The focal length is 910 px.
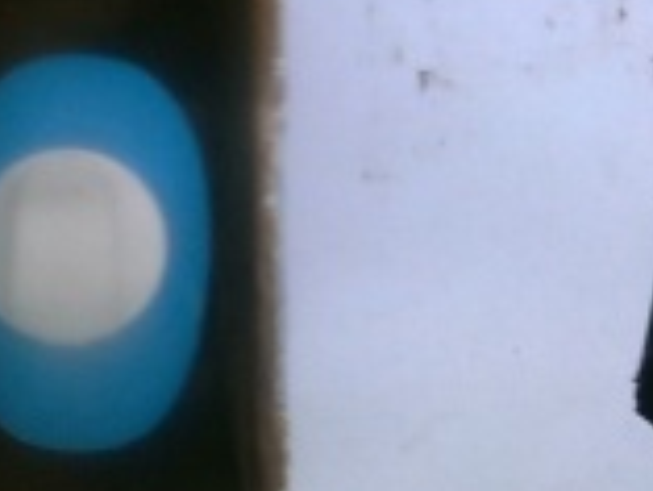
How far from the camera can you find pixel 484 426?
378 mm

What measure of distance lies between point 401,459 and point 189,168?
0.709 ft

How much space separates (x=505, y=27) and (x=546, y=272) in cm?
9.6

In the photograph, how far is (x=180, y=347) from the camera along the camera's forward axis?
0.186 meters

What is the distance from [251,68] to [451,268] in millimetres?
191

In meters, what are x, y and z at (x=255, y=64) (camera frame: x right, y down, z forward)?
(-0.015, -0.037, 0.182)

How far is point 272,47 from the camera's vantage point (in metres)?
0.176

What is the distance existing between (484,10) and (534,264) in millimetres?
100

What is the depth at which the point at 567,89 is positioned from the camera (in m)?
0.364

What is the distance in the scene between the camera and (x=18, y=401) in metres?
0.178

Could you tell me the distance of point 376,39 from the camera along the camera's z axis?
0.346 m

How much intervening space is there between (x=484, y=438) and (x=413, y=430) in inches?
1.12

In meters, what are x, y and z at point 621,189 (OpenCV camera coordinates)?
(0.111, -0.023, 0.374)

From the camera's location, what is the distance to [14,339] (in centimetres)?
17.2

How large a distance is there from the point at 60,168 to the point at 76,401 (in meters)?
0.047

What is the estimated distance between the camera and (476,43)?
13.93 inches

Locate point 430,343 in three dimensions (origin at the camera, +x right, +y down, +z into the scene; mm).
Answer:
(38, 37, 369)

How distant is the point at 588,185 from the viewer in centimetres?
37.1
